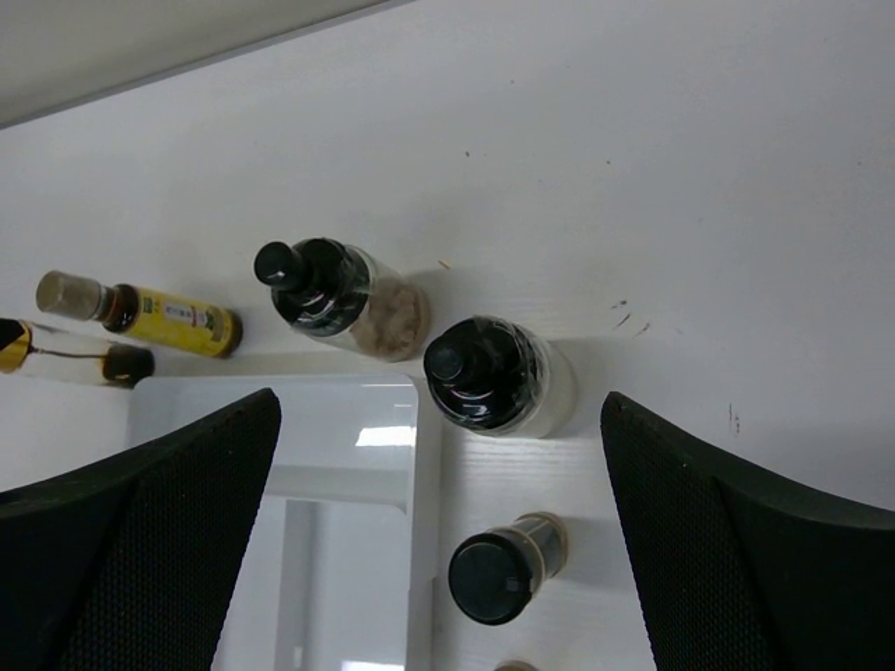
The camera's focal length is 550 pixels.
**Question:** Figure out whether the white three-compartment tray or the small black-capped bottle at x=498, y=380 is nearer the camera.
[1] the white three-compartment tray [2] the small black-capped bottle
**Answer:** [2]

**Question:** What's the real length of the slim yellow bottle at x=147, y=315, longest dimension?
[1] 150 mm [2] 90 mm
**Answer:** [1]

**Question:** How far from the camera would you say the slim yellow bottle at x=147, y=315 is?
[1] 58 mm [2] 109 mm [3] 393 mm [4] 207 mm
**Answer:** [3]

